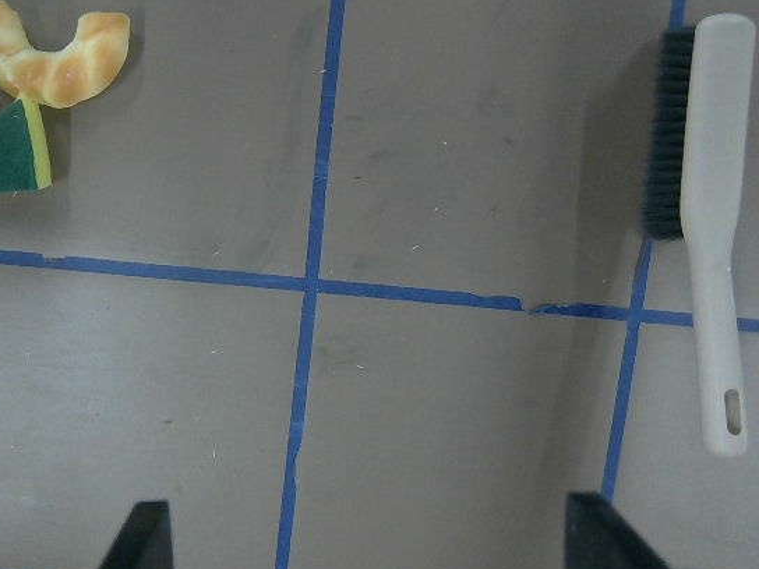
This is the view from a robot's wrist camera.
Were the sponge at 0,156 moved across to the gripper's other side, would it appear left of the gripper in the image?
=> no
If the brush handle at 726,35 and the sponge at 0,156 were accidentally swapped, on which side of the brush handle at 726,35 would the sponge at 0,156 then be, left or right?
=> right
